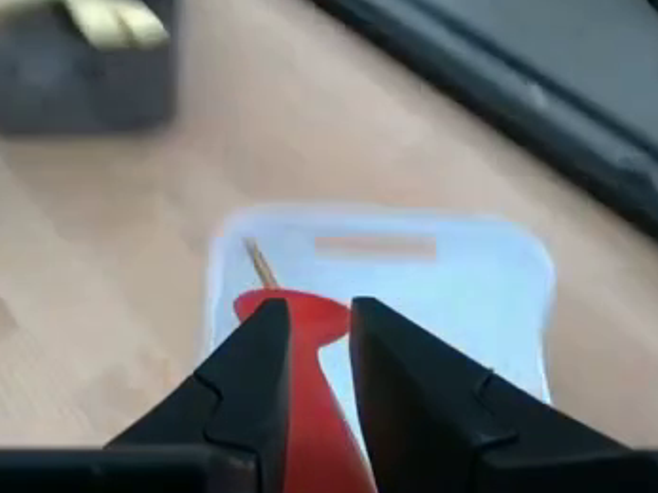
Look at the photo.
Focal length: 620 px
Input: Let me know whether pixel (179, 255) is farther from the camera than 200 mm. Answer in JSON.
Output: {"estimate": true}
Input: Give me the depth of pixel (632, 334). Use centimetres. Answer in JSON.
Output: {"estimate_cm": 34.6}
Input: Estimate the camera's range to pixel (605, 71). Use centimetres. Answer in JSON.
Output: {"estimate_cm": 181.8}
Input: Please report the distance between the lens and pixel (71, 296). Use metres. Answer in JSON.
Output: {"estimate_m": 0.310}
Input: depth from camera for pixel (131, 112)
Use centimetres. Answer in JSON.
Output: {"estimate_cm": 34.5}
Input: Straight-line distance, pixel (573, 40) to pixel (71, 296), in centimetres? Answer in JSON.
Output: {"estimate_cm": 189.7}
